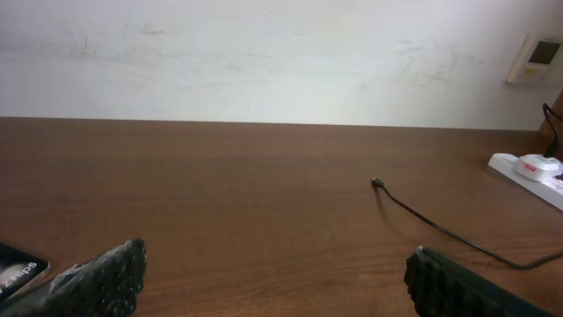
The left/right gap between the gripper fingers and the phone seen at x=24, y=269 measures 9.2 inches to the left.
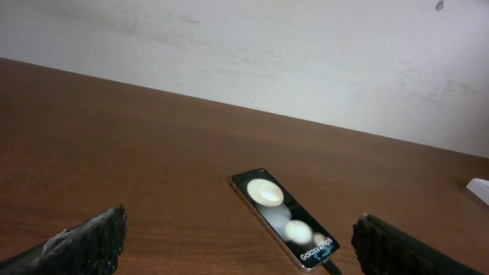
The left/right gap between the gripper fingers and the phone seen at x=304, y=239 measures 2.9 inches to the right.
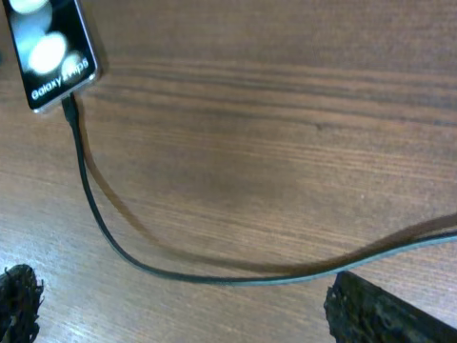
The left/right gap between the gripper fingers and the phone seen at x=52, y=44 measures 4.5 inches to the left.
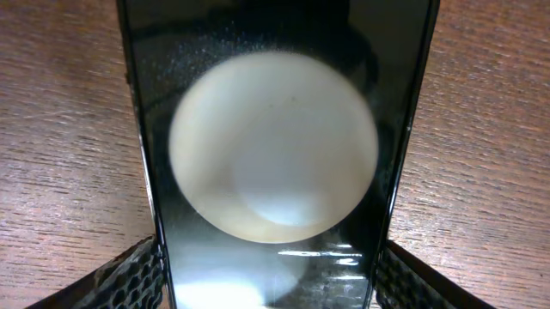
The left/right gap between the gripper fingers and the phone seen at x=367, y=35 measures 1.0 inches to the right.
